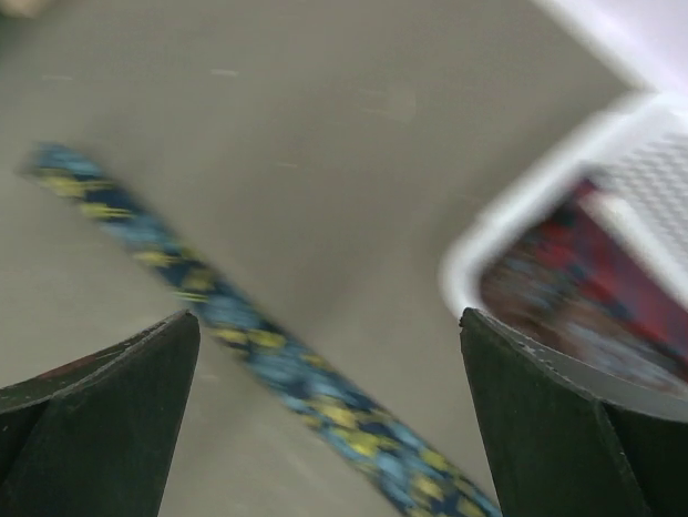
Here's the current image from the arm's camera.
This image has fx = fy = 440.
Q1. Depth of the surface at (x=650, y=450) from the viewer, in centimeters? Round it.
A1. 6

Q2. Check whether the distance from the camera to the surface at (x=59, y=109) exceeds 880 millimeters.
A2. No.

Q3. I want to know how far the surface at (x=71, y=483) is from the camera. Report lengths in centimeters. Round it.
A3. 8

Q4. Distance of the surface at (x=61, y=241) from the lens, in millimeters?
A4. 397

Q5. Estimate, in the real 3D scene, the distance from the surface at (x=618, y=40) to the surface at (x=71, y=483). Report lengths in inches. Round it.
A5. 23

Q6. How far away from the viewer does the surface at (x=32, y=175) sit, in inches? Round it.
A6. 16

